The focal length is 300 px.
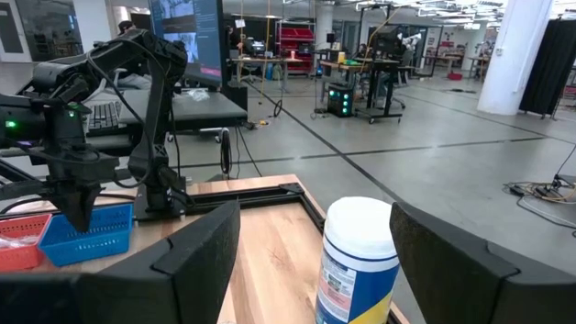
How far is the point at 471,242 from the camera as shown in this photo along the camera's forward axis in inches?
2.86

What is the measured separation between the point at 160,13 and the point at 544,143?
5.20 metres

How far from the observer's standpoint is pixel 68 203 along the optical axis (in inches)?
18.66

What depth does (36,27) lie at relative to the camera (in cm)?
524.9

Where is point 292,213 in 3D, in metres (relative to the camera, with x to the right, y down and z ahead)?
(0.011, 0.134, 0.780)

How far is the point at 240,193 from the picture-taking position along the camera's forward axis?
0.83 metres

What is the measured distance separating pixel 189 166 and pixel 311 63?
163.29 inches

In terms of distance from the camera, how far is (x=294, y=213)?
78.0cm

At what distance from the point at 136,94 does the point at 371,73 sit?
400.0 centimetres

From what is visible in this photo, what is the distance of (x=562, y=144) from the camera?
13.889 ft

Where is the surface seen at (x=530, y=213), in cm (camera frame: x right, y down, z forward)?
(206.7, 43.7, 251.2)

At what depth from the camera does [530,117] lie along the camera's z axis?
554.1cm

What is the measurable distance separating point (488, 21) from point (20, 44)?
28.726 feet

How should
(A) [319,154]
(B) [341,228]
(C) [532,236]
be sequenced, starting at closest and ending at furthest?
1. (B) [341,228]
2. (C) [532,236]
3. (A) [319,154]

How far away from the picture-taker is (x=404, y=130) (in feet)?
14.74

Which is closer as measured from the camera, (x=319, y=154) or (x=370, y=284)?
(x=370, y=284)

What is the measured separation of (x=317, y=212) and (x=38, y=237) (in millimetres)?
608

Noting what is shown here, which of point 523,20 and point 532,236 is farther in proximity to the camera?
point 523,20

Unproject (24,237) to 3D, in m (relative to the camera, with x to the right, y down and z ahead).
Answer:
(-0.535, 0.153, 0.599)

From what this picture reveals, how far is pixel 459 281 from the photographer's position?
0.07 metres

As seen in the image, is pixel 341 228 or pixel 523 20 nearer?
pixel 341 228

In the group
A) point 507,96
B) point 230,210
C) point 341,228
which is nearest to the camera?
point 230,210

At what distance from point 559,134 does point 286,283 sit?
600.5 centimetres
